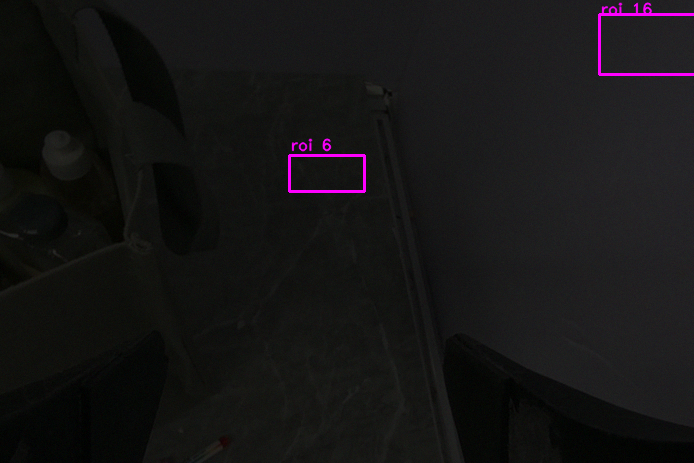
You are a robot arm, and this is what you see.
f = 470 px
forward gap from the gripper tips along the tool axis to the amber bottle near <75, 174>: 22 cm.
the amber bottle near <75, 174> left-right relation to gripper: Left.
